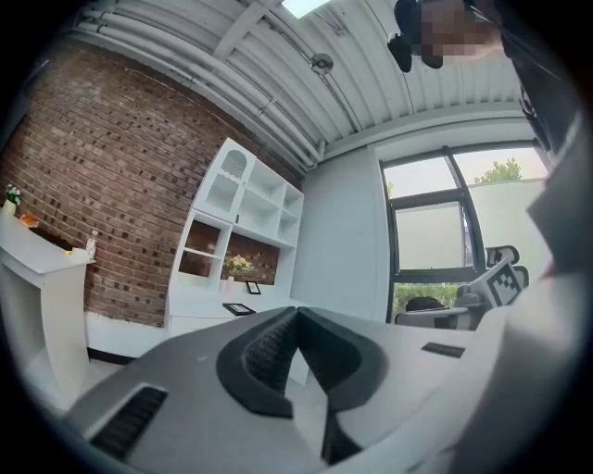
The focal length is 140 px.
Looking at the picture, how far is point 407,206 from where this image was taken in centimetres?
132.3

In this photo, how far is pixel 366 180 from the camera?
1.46 m

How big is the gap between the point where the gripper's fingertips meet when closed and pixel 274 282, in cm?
145.2

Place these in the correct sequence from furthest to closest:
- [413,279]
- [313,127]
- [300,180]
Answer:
[300,180], [313,127], [413,279]

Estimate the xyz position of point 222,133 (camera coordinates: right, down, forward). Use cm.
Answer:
(-76.4, -107.9, 117.3)

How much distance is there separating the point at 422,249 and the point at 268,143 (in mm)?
2227

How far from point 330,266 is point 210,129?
1884 millimetres

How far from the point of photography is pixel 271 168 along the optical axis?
166.7 cm

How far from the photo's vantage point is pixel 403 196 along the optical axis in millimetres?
1365

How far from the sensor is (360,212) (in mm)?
1396

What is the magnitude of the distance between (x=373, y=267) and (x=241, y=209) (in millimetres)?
1330

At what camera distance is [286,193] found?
60.93 inches

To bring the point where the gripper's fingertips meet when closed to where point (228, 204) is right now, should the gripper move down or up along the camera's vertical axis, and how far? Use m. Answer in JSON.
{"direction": "up", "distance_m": 0.283}

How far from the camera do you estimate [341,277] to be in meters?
1.31

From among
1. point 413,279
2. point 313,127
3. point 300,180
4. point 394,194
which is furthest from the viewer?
point 300,180

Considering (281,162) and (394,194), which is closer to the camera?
(394,194)

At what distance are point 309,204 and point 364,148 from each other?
1.09 m

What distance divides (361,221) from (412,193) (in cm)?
79.1

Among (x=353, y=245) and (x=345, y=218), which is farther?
(x=345, y=218)

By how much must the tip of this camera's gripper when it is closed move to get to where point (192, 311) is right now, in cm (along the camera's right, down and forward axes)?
(-42.8, 25.2, 34.1)

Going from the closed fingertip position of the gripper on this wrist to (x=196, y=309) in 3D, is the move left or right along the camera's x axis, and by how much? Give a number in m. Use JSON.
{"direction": "left", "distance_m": 0.429}

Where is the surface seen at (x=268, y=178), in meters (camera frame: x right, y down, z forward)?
(-0.279, -0.592, 1.341)

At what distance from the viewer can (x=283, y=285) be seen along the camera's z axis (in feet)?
4.49

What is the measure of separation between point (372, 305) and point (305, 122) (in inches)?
91.21

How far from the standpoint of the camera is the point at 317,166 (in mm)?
2086

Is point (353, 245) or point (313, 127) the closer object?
point (353, 245)

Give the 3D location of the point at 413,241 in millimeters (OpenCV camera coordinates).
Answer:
(1262, 51, 1241)
